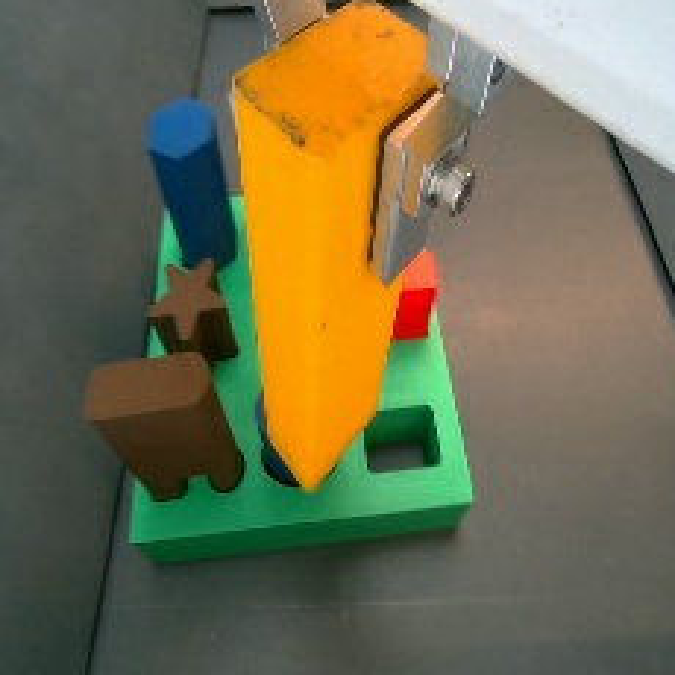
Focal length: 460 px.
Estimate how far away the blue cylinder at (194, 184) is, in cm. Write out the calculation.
Actual span: about 4.6 cm
Edges: (162, 191), (225, 179)
Span in pixels = sqrt((225 - 162)^2 + (191 - 179)^2) = 64 px
Depth = focal length * actual span / span in pixels = 460 * 4.6 / 64 = 33.1 cm
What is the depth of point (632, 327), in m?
0.41
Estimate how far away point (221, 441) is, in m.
0.27
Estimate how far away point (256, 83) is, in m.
0.12
